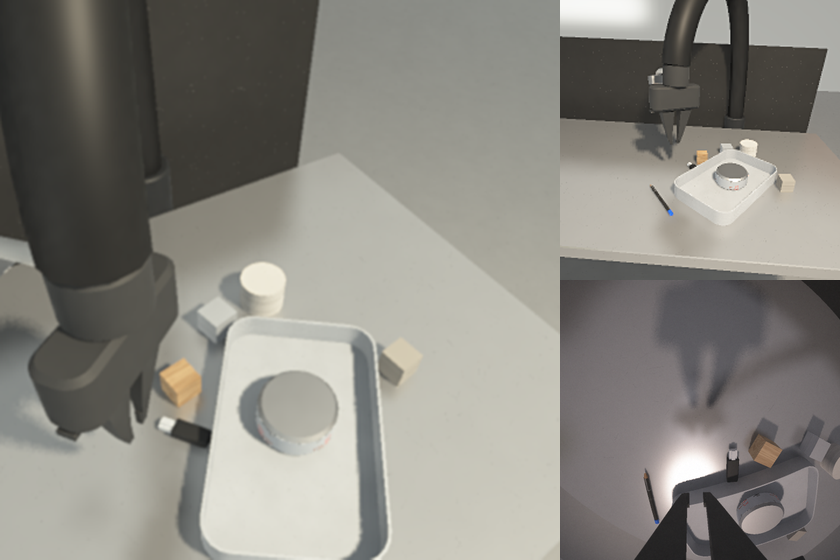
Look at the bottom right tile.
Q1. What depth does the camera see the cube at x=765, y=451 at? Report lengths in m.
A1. Roughly 0.211 m.

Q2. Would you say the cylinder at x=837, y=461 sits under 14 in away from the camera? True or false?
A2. True.

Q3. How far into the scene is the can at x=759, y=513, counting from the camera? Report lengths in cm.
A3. Roughly 23.2 cm.

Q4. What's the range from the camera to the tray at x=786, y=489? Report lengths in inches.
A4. Roughly 10.3 in.

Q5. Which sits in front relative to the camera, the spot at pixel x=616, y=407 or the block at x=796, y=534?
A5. The spot at pixel x=616, y=407.

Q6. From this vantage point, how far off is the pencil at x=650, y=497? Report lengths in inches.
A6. Roughly 10.2 in.

